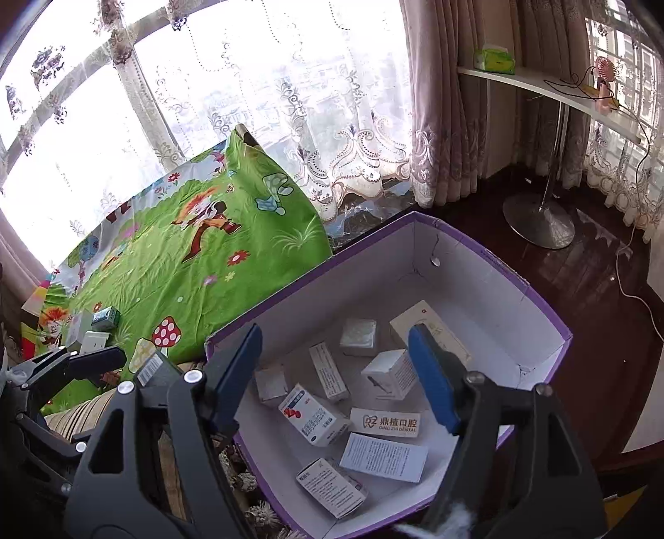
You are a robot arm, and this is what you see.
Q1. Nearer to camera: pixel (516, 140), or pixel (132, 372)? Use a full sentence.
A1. Measured from the camera, the closer of pixel (516, 140) and pixel (132, 372) is pixel (132, 372).

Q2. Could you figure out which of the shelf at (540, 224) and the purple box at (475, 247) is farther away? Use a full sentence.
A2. Looking at the shelf at (540, 224) and the purple box at (475, 247), the one further back is the shelf.

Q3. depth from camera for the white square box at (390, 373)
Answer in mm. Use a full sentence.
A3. The distance between the lens and the white square box at (390, 373) is 227mm.

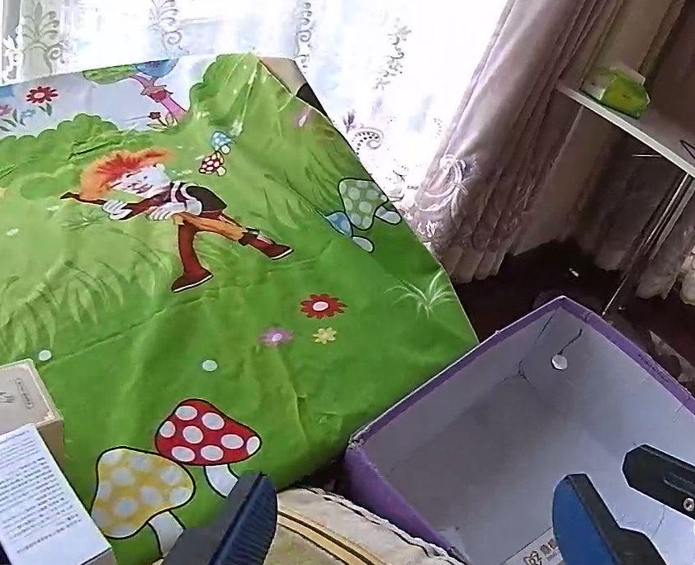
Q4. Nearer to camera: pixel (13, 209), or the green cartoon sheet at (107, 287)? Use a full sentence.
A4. Measured from the camera, the closer of pixel (13, 209) and the green cartoon sheet at (107, 287) is the green cartoon sheet at (107, 287).

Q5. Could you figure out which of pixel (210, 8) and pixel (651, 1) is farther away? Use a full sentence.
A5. Looking at pixel (210, 8) and pixel (651, 1), the one further back is pixel (651, 1).

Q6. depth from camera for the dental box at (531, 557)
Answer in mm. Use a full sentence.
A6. The distance between the lens and the dental box at (531, 557) is 350mm.

